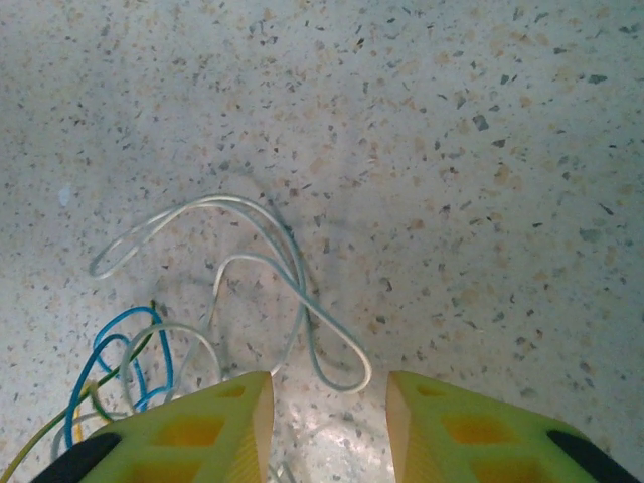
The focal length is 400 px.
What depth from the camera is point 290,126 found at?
0.129 metres

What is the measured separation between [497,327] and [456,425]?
0.132ft

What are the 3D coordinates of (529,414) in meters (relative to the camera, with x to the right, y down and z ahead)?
(0.037, 0.030, 0.070)

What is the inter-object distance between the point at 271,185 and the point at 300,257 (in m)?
0.026

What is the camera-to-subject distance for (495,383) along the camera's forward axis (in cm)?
10.4

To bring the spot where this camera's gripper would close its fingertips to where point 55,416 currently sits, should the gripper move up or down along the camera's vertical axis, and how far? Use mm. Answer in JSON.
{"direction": "down", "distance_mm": 38}

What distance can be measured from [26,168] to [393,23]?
0.171 metres

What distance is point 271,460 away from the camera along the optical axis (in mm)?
129

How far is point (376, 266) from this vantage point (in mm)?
117

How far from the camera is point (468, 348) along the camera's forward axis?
0.107 meters

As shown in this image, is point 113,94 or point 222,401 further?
point 113,94

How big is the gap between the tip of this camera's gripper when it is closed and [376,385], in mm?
28

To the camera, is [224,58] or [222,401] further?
[224,58]

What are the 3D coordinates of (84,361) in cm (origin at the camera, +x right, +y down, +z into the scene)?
(-9.9, 4.8, 16.1)

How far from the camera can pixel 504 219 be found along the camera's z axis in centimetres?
10.5

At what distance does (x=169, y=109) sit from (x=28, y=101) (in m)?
0.084

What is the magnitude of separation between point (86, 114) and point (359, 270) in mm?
135

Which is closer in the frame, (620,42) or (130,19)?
(620,42)

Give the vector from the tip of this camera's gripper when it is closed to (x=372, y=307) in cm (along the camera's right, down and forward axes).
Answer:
(1.3, -1.6, 2.4)

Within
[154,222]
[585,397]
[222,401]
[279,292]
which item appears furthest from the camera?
[154,222]

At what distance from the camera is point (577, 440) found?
0.202 ft

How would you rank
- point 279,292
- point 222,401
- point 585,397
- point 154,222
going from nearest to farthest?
point 222,401
point 585,397
point 279,292
point 154,222

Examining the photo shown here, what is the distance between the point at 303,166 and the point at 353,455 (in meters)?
0.090

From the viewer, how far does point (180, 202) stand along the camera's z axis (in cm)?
14.4

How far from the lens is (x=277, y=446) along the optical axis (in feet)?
0.421

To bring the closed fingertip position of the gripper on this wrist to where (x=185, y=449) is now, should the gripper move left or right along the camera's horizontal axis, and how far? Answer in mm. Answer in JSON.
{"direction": "left", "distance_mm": 23}

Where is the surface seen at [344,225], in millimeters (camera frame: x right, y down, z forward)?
(6, -6, 121)
